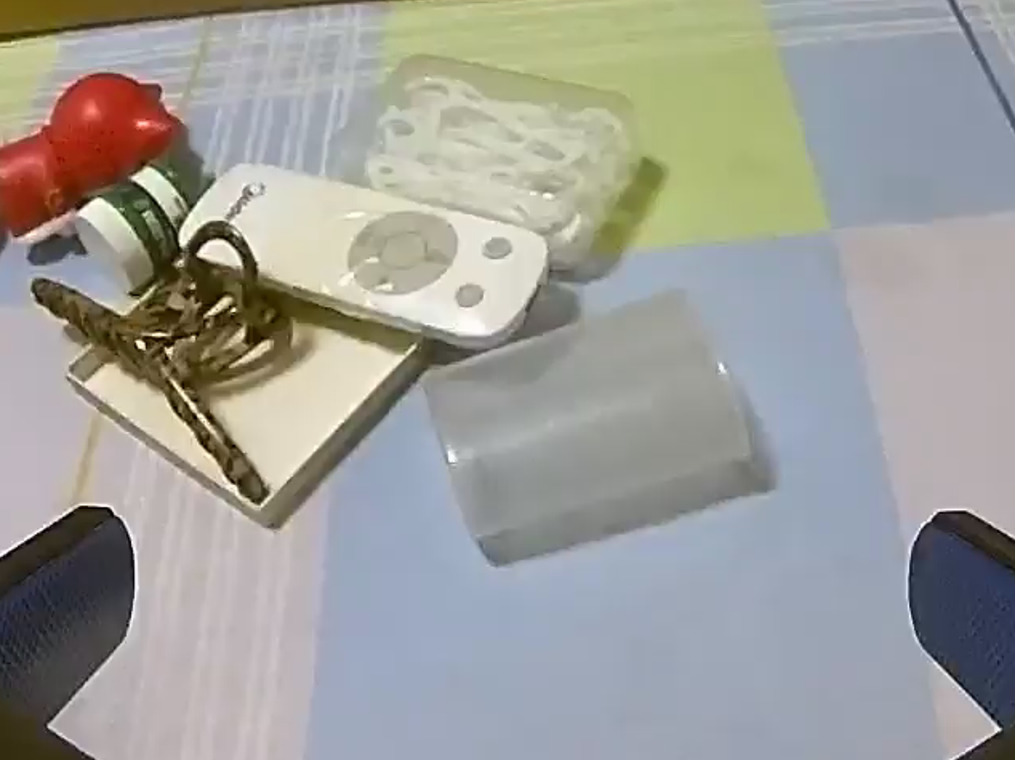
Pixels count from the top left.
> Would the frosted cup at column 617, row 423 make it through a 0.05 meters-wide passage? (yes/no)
No.
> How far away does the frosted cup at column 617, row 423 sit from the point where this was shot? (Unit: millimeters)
Around 295 millimeters.
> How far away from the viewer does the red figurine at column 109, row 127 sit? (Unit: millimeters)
Around 381 millimeters.
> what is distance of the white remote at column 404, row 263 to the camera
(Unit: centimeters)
Around 33.8 centimeters.
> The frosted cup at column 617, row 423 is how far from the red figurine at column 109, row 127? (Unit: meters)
Around 0.199 meters.
